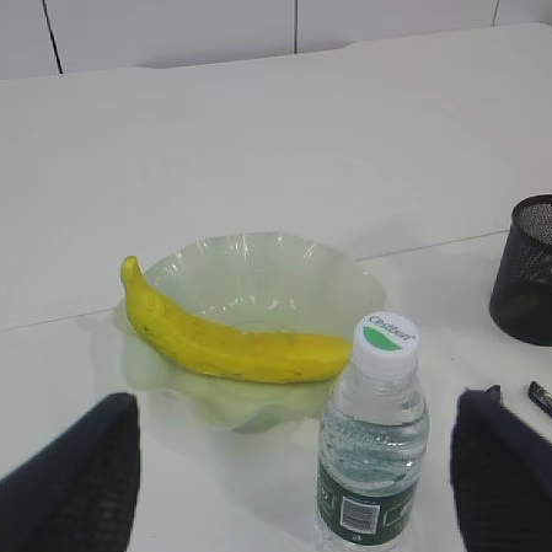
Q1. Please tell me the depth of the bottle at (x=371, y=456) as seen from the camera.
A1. 318 mm

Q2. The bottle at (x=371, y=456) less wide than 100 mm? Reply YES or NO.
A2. YES

